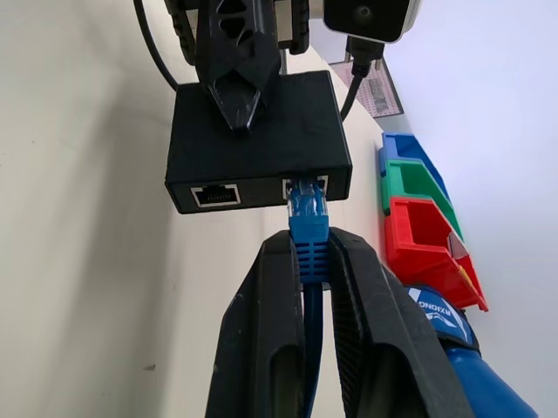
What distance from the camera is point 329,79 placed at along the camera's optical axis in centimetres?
13.0

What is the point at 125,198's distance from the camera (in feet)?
0.640

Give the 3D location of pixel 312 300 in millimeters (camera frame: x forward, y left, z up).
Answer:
(92, -10, -25)

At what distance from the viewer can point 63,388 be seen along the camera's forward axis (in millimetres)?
134

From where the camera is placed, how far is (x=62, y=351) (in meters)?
0.139

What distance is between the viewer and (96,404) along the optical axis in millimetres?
141

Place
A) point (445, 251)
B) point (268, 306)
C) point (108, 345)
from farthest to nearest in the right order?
point (445, 251) → point (108, 345) → point (268, 306)

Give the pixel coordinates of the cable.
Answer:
[309, 228]

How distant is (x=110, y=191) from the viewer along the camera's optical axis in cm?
18.9

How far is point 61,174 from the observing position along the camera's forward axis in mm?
171

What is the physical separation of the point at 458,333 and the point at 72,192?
0.422 m

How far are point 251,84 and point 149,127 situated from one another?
0.140 meters

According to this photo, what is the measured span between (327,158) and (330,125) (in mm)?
14

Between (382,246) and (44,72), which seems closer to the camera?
(44,72)

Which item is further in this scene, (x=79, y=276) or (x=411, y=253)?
(x=411, y=253)

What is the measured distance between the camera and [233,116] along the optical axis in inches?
4.46

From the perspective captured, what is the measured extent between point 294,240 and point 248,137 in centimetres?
4.3

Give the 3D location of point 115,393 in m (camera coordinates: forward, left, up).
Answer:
(0.149, 0.069, -0.081)
